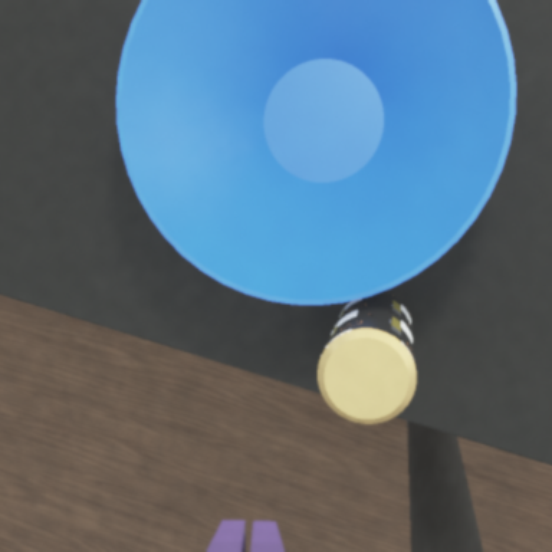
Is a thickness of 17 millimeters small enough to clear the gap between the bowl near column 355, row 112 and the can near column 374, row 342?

No.

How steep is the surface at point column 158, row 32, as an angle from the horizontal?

54°.

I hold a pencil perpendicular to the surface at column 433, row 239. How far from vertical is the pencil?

56°.

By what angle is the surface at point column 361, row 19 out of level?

48°.

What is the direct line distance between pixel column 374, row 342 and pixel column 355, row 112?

188 millimeters.

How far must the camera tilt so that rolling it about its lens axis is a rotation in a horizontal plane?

14°.

